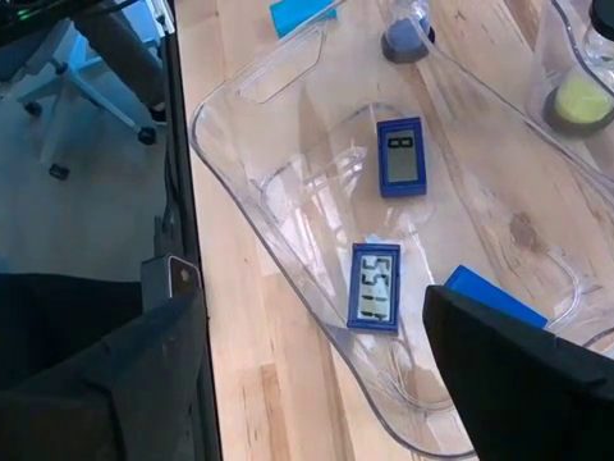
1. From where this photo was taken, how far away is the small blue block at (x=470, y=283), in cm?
27.3 cm
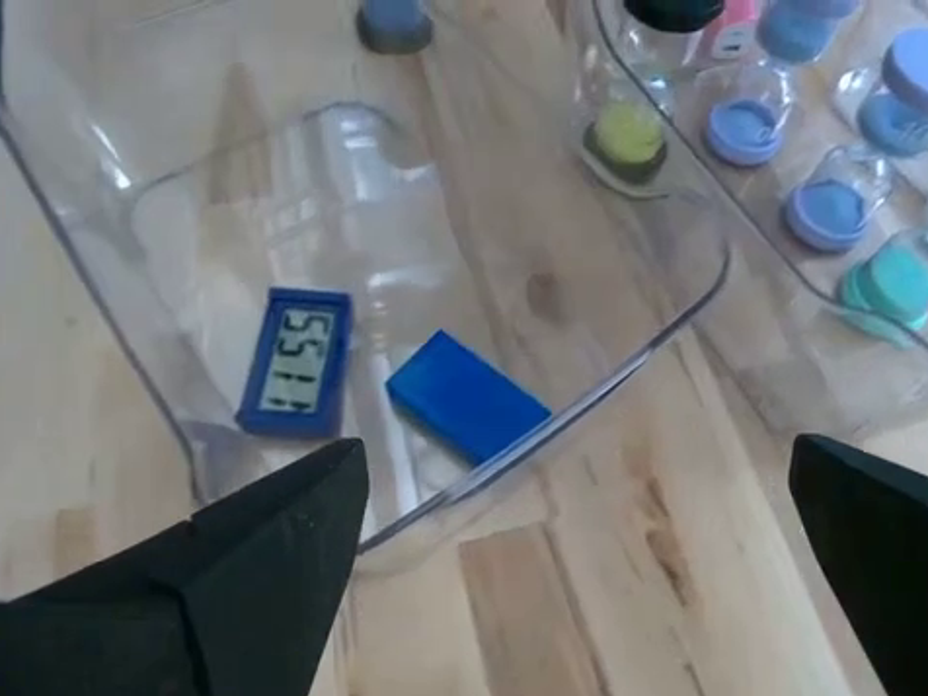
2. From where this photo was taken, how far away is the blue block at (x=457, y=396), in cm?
25.4 cm
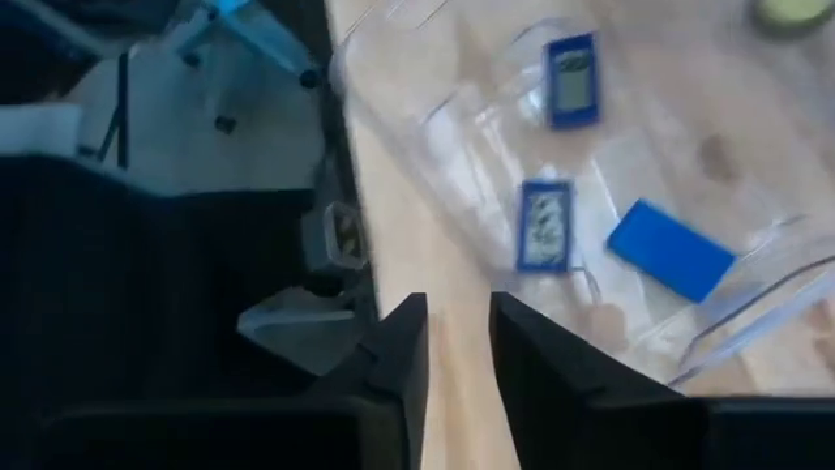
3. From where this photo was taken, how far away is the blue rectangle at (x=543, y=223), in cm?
27.9 cm
